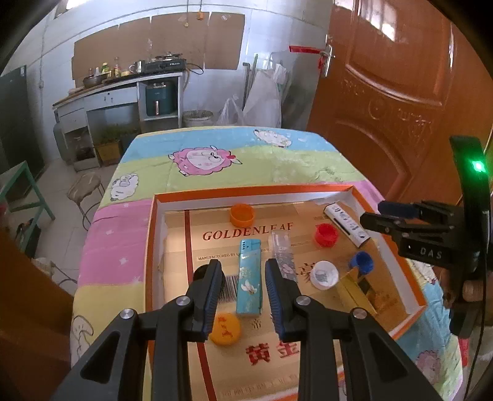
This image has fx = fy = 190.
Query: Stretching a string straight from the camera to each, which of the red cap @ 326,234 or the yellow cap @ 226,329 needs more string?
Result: the red cap
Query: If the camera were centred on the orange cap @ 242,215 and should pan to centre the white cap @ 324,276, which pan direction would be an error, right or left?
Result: left
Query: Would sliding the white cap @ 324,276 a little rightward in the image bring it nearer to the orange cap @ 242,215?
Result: no
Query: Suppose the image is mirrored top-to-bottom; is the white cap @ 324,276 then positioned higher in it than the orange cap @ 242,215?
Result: yes
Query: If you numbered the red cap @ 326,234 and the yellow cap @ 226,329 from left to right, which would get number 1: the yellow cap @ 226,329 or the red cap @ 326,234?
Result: the yellow cap
